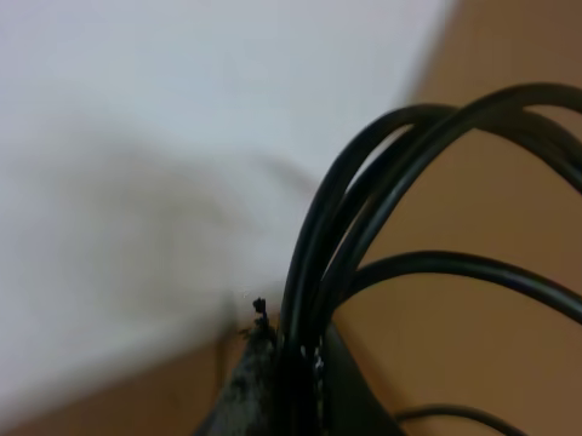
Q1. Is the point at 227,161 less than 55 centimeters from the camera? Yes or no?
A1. Yes.

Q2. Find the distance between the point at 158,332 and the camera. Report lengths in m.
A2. 0.325 meters.

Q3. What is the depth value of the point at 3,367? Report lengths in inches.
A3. 9.6 inches.

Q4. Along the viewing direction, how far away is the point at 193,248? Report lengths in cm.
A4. 28.8 centimeters.

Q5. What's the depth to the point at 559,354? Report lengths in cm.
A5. 27.4 centimeters.

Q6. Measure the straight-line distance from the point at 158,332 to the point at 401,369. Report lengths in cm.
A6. 23.9 centimeters.

